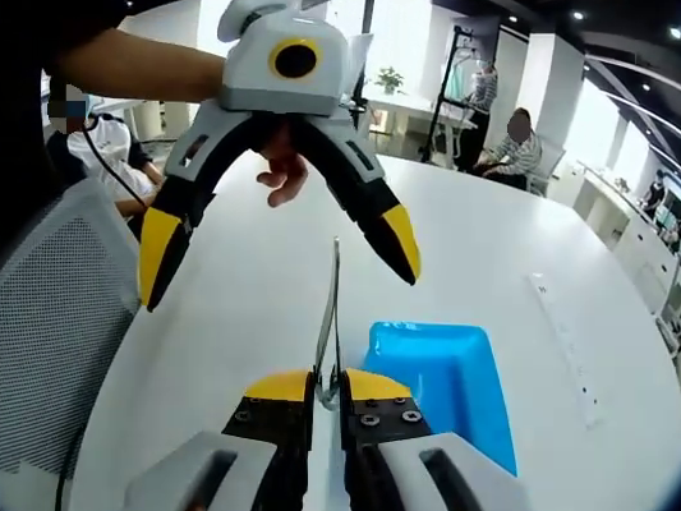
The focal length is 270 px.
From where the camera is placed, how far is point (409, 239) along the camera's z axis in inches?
6.51

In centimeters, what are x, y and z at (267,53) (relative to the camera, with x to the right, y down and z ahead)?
(-3.8, -10.9, 11.2)

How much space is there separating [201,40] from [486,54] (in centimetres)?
390.6

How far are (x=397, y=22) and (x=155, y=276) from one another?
4.278 meters

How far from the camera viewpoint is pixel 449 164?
7.087ft

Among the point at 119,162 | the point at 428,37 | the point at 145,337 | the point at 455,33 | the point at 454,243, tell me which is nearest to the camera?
the point at 145,337

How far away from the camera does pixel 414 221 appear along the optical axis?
477mm

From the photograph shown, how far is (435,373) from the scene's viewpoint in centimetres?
25.1

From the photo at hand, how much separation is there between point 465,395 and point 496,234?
0.379 meters

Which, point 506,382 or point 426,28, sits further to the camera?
point 426,28

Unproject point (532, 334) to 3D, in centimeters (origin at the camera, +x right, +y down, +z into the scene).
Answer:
(27.6, 11.3, 30.4)

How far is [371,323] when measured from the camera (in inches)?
11.62

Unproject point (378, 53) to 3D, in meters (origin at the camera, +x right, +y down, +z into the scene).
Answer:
(0.566, -2.811, 2.964)

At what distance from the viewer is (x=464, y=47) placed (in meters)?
1.284

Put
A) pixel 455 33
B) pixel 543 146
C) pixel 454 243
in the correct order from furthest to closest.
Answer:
pixel 543 146 → pixel 455 33 → pixel 454 243

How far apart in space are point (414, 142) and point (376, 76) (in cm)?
94.5

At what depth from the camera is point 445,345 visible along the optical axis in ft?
0.822

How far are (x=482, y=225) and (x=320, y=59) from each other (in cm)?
50.2

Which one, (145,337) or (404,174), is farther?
(404,174)

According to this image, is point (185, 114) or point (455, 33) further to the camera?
point (185, 114)

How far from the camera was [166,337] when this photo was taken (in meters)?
0.233

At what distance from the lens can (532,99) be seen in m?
2.728

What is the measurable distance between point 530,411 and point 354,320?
0.247 m
